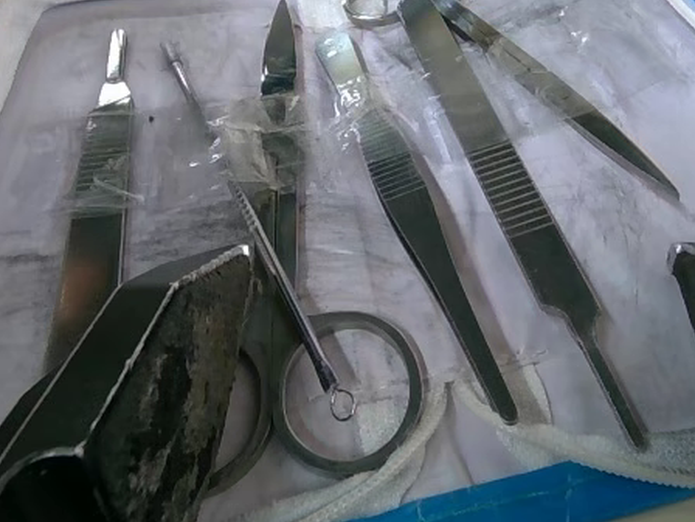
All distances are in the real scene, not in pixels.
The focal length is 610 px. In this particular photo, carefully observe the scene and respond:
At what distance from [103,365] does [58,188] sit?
0.246 ft

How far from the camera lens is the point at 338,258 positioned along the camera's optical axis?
11.2 cm

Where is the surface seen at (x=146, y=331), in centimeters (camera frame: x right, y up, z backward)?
(-2.2, -0.7, -6.8)

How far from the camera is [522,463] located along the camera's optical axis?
87 mm

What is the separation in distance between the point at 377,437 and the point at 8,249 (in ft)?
0.251

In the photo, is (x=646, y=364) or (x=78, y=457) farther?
(x=646, y=364)

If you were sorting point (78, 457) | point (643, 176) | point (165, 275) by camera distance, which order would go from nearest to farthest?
point (78, 457)
point (165, 275)
point (643, 176)

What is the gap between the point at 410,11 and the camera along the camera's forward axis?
0.154m

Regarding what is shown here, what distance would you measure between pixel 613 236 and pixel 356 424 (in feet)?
0.184

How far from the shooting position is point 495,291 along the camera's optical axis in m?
0.104

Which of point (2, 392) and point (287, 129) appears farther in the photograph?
point (287, 129)

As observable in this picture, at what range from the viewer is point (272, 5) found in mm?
165

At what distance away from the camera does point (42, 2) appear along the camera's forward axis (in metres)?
0.179

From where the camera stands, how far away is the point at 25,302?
0.361 feet

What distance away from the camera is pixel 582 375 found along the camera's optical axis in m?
0.093

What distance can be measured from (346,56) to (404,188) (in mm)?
47

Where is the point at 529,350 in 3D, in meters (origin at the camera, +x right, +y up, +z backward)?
(0.029, -0.014, -0.097)
